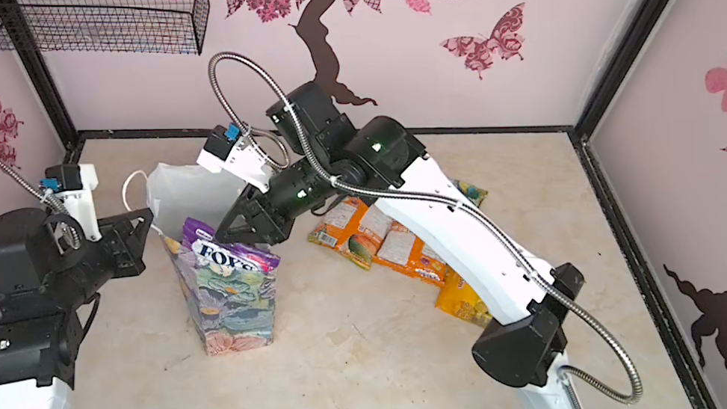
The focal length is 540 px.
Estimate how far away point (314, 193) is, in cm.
63.0
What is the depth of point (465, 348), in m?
0.917
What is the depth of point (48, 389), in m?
0.463
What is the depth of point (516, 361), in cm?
53.5
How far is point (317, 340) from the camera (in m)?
0.925
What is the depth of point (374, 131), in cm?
55.4
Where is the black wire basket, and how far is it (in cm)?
(162, 8), 81.6 cm
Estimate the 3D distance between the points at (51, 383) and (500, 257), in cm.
42.4
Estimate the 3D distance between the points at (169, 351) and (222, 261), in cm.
29.5
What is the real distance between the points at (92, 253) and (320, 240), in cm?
50.8
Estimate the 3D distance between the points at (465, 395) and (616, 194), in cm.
61.3
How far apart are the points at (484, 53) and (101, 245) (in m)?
0.883
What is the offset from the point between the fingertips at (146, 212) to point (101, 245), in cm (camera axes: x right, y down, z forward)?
-2.1, 3.2, -10.1
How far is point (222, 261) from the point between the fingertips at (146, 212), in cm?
11.9
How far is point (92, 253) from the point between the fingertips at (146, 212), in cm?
12.5
